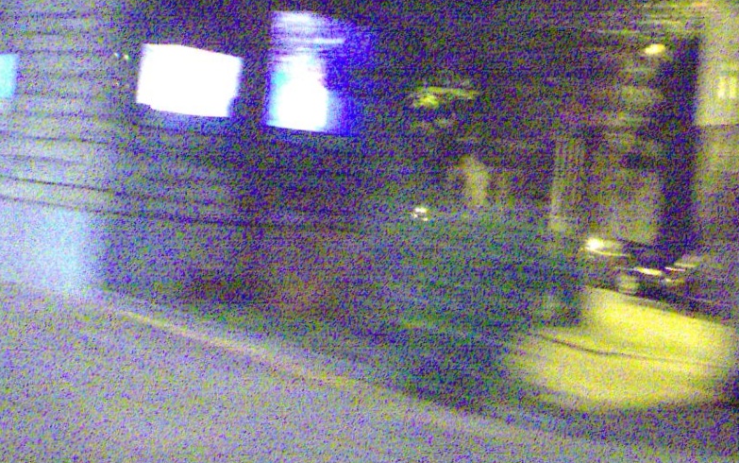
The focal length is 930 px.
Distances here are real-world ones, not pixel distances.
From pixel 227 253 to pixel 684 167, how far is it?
103 feet

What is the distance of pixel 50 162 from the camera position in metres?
9.22

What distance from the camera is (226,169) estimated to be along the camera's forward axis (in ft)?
31.1

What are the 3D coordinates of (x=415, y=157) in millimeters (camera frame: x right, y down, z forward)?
(392, -582, 7567)

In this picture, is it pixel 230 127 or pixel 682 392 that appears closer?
pixel 682 392

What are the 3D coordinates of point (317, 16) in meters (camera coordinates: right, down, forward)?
(-0.54, -2.24, 10.11)

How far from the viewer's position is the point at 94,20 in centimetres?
892

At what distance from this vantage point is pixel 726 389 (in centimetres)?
830

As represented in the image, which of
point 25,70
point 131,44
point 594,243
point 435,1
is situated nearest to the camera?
point 435,1

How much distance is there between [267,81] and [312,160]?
3.09ft

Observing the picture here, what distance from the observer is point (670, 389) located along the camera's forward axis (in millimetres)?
8865

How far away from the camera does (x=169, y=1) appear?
30.2 feet

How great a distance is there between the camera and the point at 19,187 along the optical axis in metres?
9.48

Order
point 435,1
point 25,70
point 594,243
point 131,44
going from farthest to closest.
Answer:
point 594,243
point 25,70
point 131,44
point 435,1

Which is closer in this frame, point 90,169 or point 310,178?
point 90,169

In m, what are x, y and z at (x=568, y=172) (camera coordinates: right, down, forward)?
(3.11, -0.88, 14.23)

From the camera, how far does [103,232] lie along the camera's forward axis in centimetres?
873

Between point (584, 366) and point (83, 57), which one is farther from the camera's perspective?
point (584, 366)

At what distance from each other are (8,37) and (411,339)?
5.58 metres

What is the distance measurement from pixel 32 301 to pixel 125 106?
1.86 meters

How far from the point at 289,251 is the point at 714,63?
22578 millimetres

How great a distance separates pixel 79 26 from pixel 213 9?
1269mm

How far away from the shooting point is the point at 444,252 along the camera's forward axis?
253 inches
